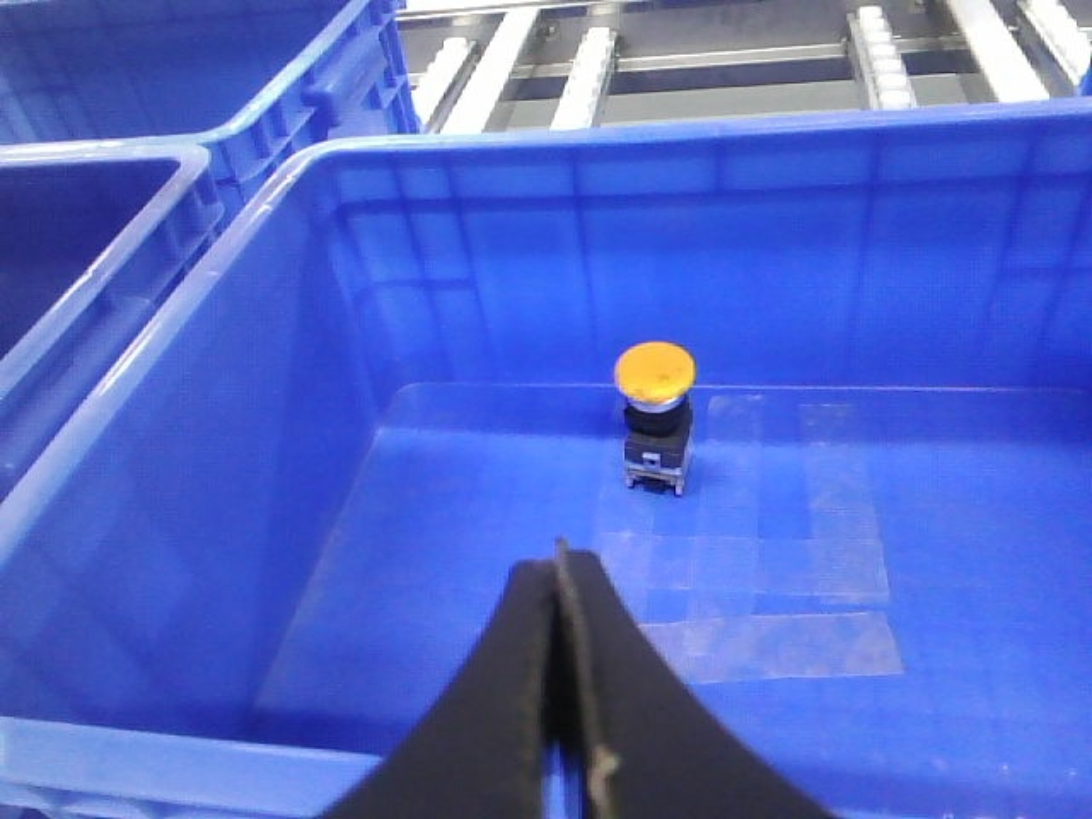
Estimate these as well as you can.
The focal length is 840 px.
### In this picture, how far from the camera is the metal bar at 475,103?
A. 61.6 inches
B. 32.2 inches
B

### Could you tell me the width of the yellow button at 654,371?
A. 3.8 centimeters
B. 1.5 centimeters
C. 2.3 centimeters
A

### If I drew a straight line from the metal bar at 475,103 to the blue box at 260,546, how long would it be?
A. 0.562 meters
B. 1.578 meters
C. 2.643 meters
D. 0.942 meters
A

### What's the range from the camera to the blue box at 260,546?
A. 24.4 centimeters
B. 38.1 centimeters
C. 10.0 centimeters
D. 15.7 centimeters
B

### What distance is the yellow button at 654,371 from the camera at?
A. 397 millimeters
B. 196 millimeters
A

